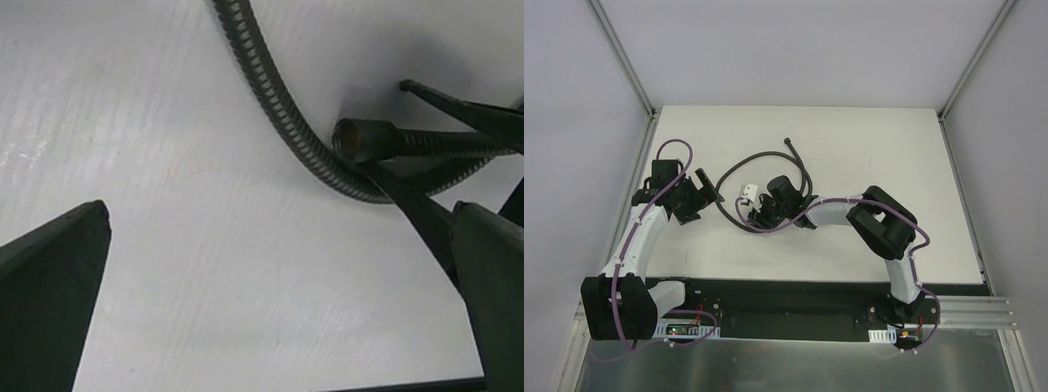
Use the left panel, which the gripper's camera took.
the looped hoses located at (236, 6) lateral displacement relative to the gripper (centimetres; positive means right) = -1.7
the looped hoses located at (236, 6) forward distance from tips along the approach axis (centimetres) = 9.8
